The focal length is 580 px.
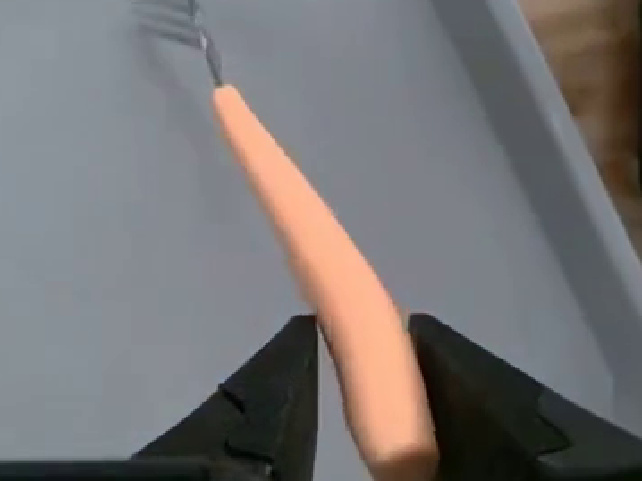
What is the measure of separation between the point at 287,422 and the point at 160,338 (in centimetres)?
19.2

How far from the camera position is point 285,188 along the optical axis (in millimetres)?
123

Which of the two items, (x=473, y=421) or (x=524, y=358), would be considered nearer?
(x=473, y=421)

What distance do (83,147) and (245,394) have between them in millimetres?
191

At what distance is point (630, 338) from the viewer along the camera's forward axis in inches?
8.93

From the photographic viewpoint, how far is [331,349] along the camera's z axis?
9.7cm

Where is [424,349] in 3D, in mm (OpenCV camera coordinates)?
(16, 17, 92)

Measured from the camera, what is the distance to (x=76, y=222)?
237mm

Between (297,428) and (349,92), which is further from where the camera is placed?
(349,92)

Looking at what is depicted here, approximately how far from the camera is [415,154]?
231 mm

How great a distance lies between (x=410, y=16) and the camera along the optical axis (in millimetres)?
223

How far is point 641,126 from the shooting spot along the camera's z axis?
211mm

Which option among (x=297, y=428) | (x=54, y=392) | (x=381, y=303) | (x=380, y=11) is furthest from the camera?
(x=54, y=392)

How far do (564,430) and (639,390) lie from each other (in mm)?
196

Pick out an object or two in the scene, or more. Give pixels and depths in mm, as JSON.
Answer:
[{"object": "fork", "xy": [313, 247], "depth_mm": 109}]

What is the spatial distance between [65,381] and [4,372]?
0.027 metres

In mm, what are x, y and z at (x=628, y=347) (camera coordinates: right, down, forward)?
(120, 42, 228)

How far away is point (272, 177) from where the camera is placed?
0.127 meters
